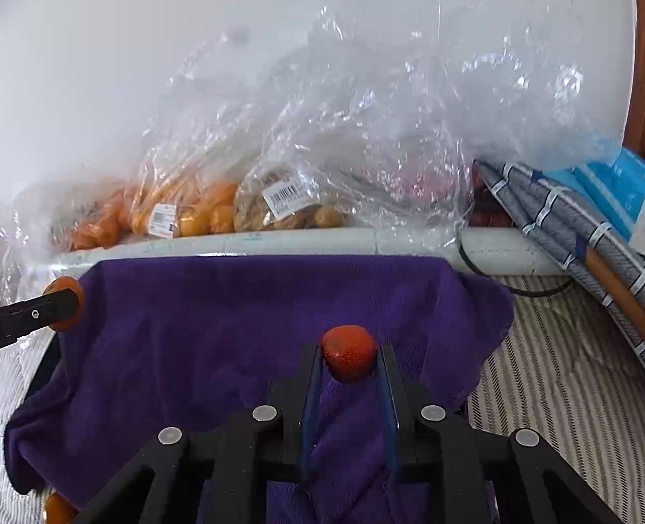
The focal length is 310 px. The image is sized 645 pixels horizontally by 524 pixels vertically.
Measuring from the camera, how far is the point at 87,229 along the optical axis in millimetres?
330

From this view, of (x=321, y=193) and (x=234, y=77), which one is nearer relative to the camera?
(x=321, y=193)

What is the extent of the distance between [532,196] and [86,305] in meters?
0.393

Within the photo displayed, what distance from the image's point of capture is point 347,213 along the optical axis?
0.795ft

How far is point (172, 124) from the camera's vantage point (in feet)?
1.030

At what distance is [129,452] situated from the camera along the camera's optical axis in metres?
0.151

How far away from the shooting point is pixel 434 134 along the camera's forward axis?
190mm

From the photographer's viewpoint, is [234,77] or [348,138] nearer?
[348,138]

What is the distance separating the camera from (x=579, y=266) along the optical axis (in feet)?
0.519

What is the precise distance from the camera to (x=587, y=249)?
0.148 meters

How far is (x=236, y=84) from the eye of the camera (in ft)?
0.940

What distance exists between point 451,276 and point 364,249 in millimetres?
62

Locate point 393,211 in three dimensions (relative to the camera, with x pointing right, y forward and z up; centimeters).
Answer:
(5.1, 22.1, 3.7)

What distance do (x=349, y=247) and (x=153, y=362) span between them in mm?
170

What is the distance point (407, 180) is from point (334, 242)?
7.2cm

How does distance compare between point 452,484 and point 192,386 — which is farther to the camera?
point 192,386

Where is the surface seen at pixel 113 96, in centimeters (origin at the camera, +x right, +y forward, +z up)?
(-29.2, 31.0, 22.9)
